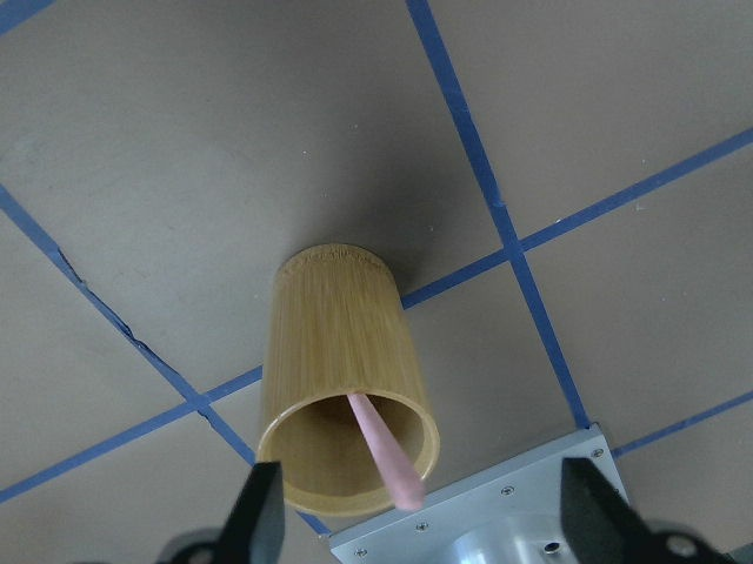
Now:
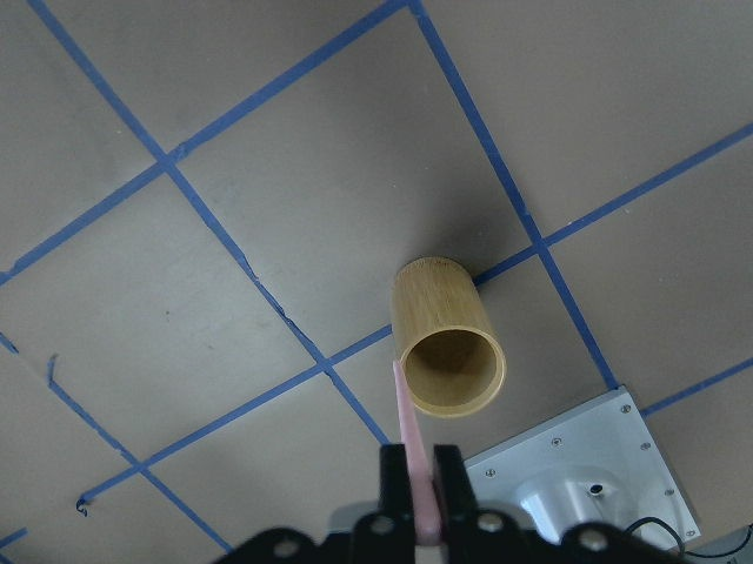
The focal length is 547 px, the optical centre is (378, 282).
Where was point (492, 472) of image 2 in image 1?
[425, 526]
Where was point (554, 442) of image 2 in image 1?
[505, 491]
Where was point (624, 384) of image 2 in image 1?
[597, 422]
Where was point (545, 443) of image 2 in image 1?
[494, 492]
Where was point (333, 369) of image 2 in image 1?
[211, 408]
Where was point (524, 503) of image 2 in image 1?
[464, 561]
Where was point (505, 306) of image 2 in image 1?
[458, 328]
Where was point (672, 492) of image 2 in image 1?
hidden
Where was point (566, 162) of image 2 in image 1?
[565, 131]
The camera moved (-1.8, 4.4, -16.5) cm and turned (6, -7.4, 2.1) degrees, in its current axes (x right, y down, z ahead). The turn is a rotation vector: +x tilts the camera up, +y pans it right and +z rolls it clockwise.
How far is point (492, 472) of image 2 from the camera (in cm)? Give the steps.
Match in image 1: (425, 526)
Lens distortion: small
With the camera's turn undone = (425, 526) rotated by (-6, 7.4, -2.1) degrees = (513, 601)
Parallax in y = 601 - 472 = 129 px
Pixels from centre = 601 - 282 = 319 px
Depth = (focal length × move down - pixels from centre × move ahead) / parallax = (547 × 4.4 - 319 × (-16.5)) / 129 = (2406.8 - (-5263.5)) / 129 = 7670.3 / 129 = 59.5 cm
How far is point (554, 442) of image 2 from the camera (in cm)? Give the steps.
Match in image 1: (505, 491)
Lens distortion: small
With the camera's turn undone = (505, 491) rotated by (-6, 7.4, -2.1) degrees = (600, 564)
Parallax in y = 564 - 442 = 122 px
Pixels from centre = 564 - 282 = 282 px
Depth = (focal length × move down - pixels from centre × move ahead) / parallax = (547 × 4.4 - 282 × (-16.5)) / 122 = (2406.8 - (-4653)) / 122 = 7059.8 / 122 = 57.9 cm
